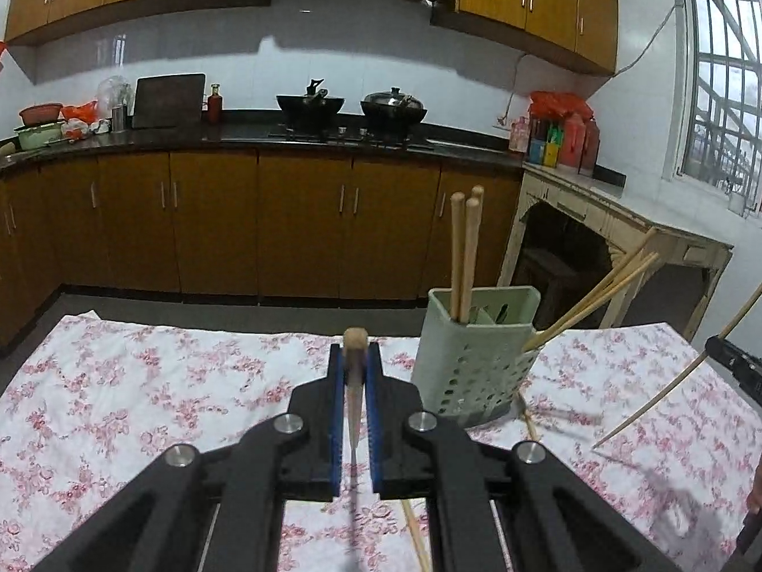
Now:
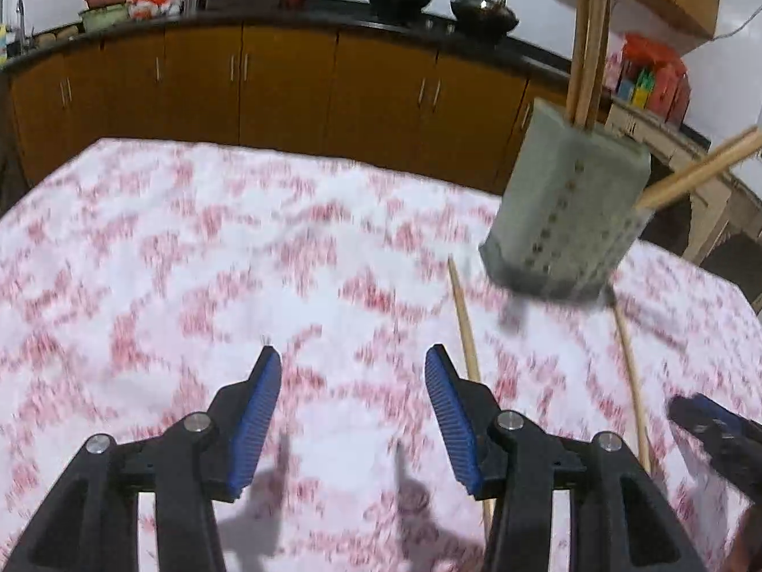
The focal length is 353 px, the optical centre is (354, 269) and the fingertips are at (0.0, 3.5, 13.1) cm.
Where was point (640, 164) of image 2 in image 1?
[519, 329]
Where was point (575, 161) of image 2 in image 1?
[463, 344]
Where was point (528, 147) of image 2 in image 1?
[425, 331]
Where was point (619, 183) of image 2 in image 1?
[503, 346]
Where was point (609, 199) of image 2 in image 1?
[496, 358]
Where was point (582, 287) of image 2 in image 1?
[491, 411]
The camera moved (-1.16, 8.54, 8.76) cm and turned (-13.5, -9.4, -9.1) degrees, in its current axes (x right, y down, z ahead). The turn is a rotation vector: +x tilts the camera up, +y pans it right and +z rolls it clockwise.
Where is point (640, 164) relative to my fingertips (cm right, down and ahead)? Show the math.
Match in image 1: (519, 329)
Lens distortion: too large to triangulate
Depth by eye ≈ 17.7 cm
Right of the camera ≈ 19.9 cm
Down from the camera ≈ -7.3 cm
Offset = (right, down, depth) − fingertips = (19.9, -7.3, 17.7) − (0.0, 3.5, 13.1) = (19.9, -10.8, 4.6) cm
Is that point where the fingertips would close? no
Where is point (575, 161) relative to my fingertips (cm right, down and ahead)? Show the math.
Match in image 1: (463, 344)
Lens distortion: too large to triangulate
Depth by eye ≈ 19.0 cm
Right of the camera ≈ 14.5 cm
Down from the camera ≈ -7.0 cm
Offset = (right, down, depth) − fingertips = (14.5, -7.0, 19.0) − (0.0, 3.5, 13.1) = (14.5, -10.5, 5.9) cm
Is that point where the fingertips would close? no
